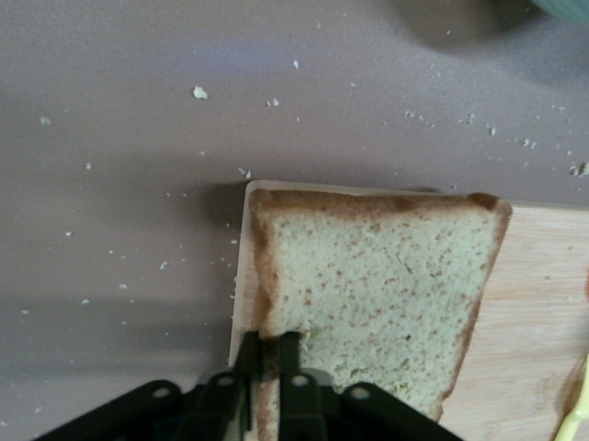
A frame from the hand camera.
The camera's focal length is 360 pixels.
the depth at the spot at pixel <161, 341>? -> Roughly 17.2 centimeters from the viewpoint.
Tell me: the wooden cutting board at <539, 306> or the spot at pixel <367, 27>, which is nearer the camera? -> That would be the spot at pixel <367, 27>.
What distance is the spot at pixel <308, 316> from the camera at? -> Looks like 15.0 centimeters.
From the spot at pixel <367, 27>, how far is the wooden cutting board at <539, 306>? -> The distance is about 18.5 centimeters.
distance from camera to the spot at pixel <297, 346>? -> Approximately 14.3 centimeters.
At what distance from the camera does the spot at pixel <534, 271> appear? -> That's 20.0 centimeters.
